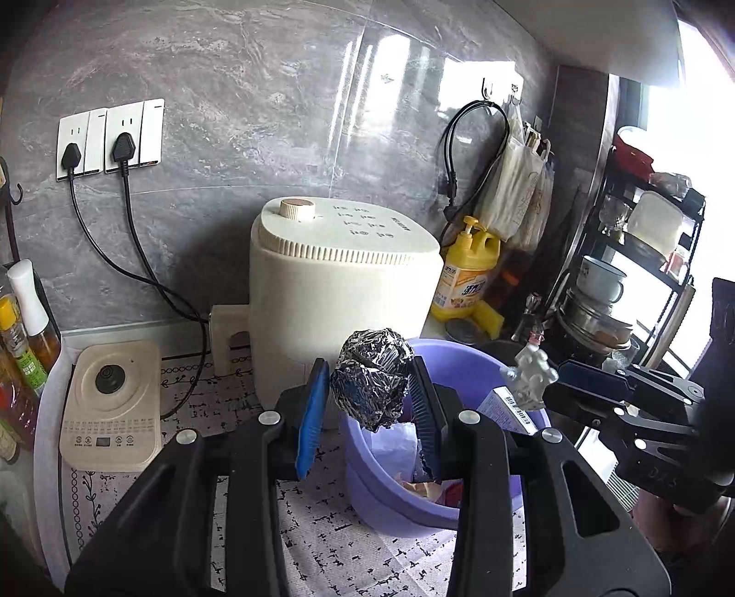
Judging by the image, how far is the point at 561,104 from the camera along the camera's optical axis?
0.513 meters

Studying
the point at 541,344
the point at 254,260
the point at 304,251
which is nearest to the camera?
the point at 304,251

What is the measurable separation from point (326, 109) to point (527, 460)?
0.435m

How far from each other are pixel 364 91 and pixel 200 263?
1.181ft

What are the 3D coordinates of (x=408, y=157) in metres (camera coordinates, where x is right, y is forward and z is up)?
(0.072, 0.450, 0.239)

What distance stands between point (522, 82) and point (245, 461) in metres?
0.797

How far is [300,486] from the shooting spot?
0.885 feet

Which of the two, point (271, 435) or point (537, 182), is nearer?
point (271, 435)

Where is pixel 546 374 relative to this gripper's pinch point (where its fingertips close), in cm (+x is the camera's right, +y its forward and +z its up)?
(10.6, 0.7, -1.2)

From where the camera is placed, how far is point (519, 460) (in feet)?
0.208

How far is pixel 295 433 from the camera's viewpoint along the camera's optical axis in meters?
0.075

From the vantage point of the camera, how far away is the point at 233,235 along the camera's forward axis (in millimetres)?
377

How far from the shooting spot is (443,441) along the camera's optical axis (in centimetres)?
7.2

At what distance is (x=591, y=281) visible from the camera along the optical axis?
53.5 cm

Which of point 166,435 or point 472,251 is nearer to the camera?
point 166,435

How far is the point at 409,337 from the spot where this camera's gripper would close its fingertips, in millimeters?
179

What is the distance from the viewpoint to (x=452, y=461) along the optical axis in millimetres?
65

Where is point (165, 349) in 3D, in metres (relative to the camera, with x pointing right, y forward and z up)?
(-0.332, 0.376, -0.090)

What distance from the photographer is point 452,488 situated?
23.2cm

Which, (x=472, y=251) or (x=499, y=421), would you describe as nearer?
(x=499, y=421)

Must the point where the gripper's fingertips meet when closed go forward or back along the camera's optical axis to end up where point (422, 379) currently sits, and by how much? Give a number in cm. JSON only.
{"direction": "back", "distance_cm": 2.9}

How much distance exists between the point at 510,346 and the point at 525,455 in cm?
61.5

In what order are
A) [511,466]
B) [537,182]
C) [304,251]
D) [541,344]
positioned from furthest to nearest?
[541,344]
[537,182]
[304,251]
[511,466]

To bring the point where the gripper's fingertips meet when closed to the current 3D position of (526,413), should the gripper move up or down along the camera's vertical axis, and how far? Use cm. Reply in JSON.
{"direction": "down", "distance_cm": 7.9}

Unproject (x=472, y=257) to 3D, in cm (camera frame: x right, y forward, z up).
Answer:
(21.9, 55.3, 7.8)

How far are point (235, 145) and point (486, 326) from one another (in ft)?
2.040

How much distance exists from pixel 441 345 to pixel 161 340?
16.68 inches
